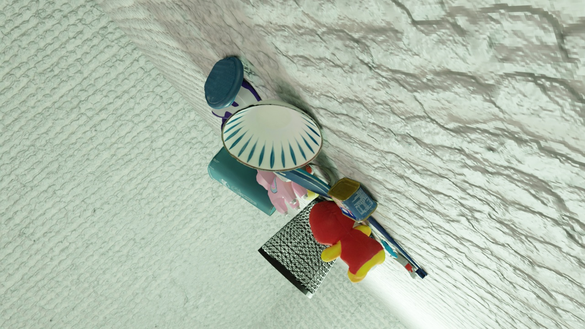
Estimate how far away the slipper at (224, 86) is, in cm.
83.2
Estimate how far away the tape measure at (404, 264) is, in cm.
101.7
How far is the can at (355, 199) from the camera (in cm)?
82.1
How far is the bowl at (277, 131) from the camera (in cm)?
74.9
